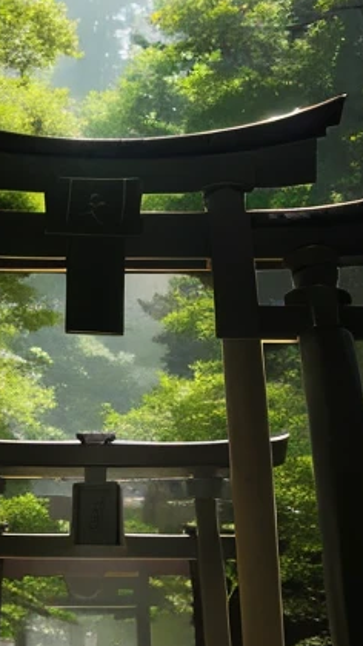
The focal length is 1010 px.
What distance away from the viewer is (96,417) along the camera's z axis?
139ft

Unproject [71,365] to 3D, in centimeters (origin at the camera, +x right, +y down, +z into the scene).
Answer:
(-478, 184, 4353)

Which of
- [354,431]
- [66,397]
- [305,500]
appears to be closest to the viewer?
[354,431]

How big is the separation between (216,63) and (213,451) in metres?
13.0

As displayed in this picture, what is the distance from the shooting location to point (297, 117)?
24.9 ft

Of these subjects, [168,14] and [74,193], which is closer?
[74,193]

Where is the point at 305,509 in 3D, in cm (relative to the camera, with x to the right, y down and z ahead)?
(150, 228, 1236)

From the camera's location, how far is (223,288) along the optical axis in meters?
7.11

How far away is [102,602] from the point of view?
2355 cm

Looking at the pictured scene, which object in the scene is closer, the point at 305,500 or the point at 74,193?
the point at 74,193

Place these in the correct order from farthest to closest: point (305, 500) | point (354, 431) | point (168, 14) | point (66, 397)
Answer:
point (66, 397)
point (168, 14)
point (305, 500)
point (354, 431)

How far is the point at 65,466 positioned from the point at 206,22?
12.7 m

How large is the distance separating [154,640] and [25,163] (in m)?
27.8

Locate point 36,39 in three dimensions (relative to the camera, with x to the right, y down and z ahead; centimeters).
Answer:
(-223, -434, 1547)

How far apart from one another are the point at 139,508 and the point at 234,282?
30.2ft

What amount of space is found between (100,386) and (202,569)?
105 feet

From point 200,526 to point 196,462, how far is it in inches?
31.2

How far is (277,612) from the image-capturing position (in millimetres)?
7623

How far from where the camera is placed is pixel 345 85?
2539cm

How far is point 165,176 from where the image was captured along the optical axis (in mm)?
7586

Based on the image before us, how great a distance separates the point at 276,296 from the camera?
25249 millimetres

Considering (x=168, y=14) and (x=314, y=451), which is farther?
(x=168, y=14)

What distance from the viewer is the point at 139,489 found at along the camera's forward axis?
68.4ft
